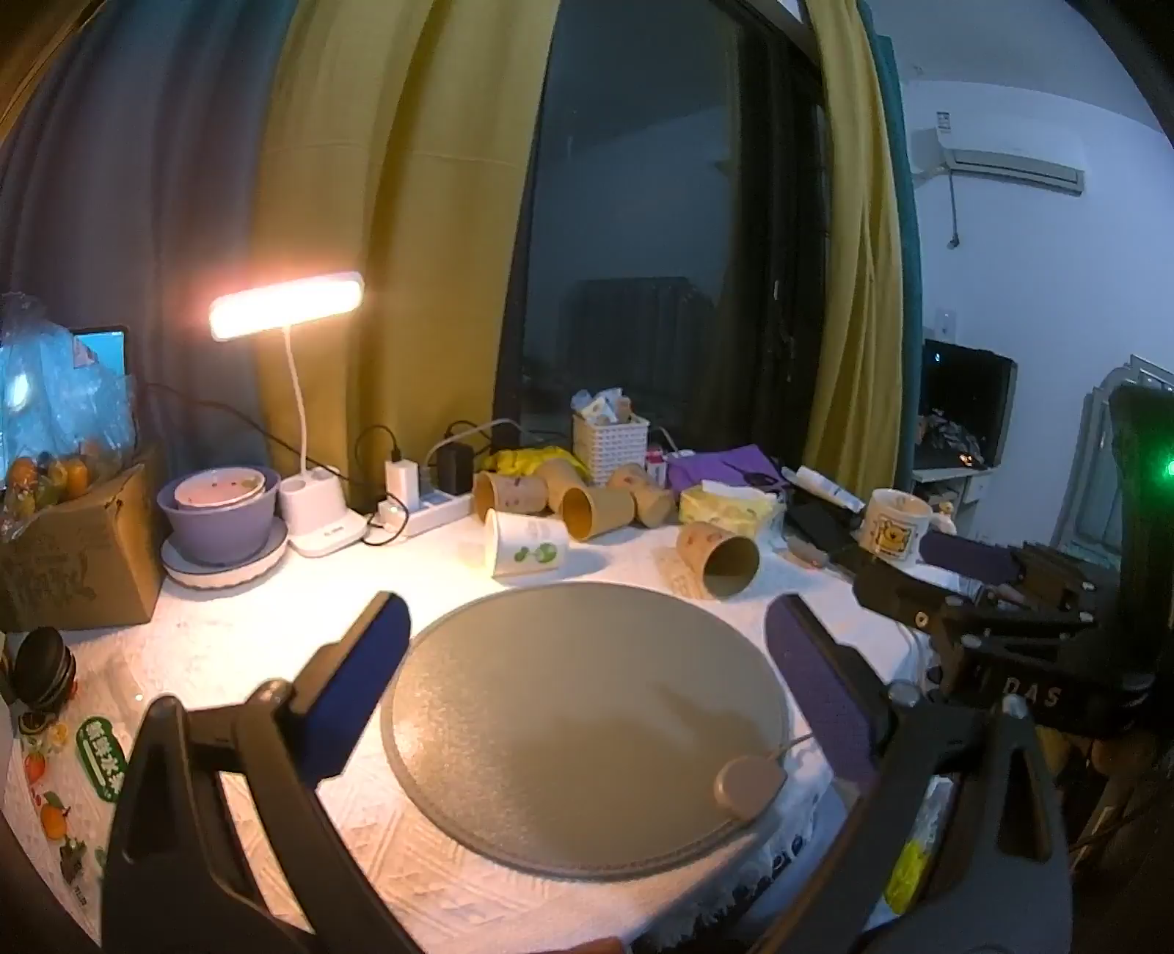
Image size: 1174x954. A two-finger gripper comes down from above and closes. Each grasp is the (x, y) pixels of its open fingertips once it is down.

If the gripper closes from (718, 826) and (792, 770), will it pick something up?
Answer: Yes

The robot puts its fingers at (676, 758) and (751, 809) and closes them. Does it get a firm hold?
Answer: No

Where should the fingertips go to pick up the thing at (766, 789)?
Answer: [[711, 761], [785, 809]]

